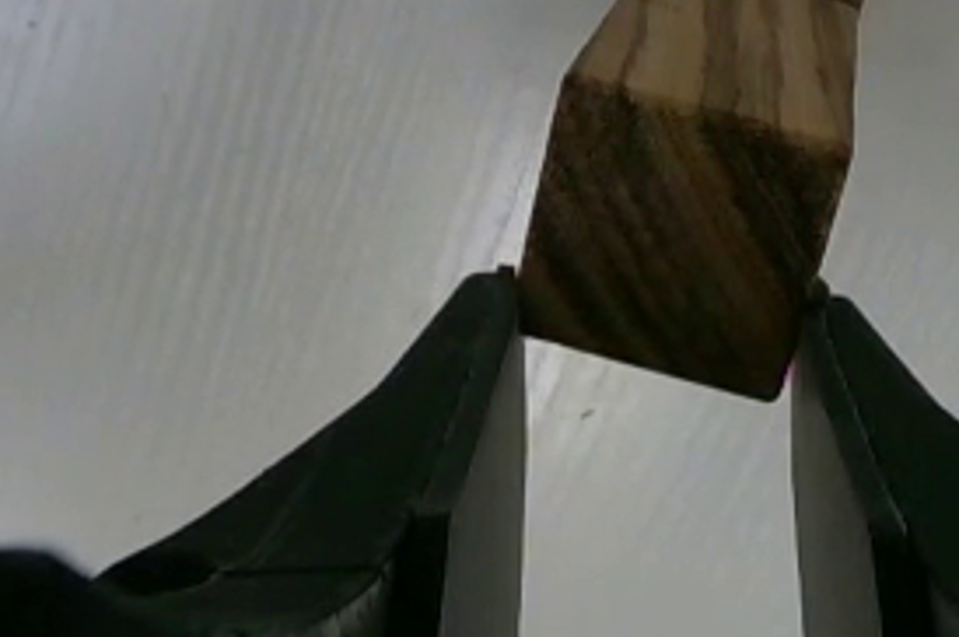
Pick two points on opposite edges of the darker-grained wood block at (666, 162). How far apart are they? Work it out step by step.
True size ~ 2.9 cm
Edge pixels: (550, 131), (833, 208)
Size in pixels = sqrt((833 - 550)**2 + (208 - 131)**2) = 293 px
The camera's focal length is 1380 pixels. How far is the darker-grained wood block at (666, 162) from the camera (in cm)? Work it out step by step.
Depth = focal length * true size / size in pixels = 1380 * 2.9 / 293 = 13.7 cm
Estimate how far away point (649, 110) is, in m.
0.13
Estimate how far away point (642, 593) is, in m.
0.29
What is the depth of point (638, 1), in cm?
16.1
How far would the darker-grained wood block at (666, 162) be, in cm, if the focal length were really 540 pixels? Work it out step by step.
Depth = focal length * true size / size in pixels = 540 * 2.9 / 293 = 5.3 cm
